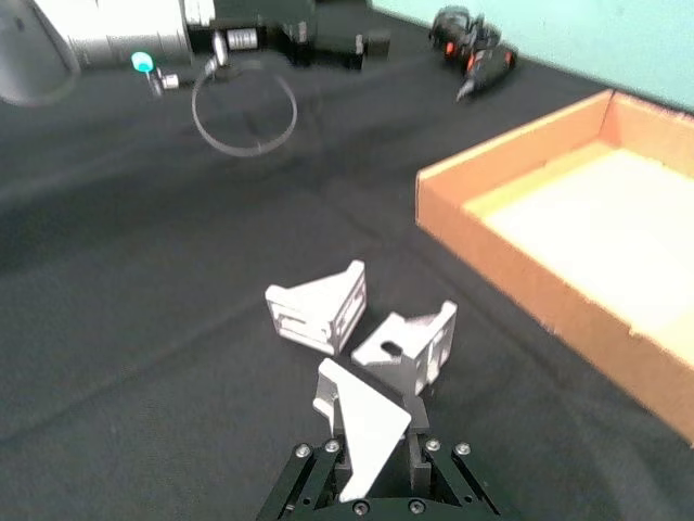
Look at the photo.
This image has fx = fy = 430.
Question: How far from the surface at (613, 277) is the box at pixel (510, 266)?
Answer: Roughly 0.074 m in a straight line.

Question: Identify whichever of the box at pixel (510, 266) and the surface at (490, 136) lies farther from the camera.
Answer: The surface at (490, 136) is further away.

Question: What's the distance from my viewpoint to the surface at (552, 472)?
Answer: It's roughly 0.182 m from the lens.

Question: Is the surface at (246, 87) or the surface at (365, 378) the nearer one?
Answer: It looks like the surface at (365, 378) is nearer.

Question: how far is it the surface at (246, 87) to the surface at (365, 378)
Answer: approx 0.409 m

